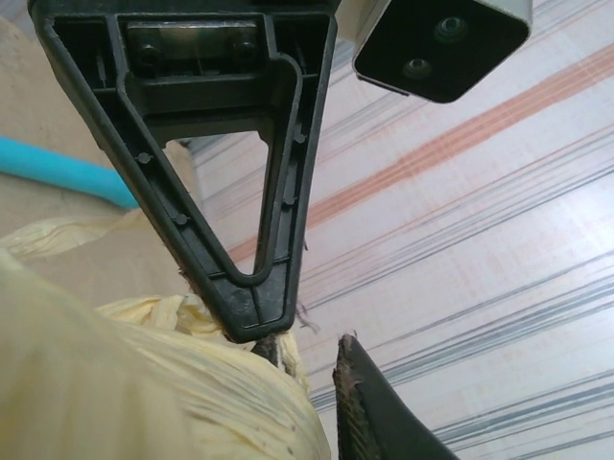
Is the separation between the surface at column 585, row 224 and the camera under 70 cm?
yes
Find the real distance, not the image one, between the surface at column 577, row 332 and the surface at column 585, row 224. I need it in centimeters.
13.0 cm
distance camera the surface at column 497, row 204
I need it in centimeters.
50.4 cm
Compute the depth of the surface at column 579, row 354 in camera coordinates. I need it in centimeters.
41.4 cm
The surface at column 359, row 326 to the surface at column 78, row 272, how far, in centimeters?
35.3 cm
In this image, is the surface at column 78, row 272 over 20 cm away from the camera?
yes
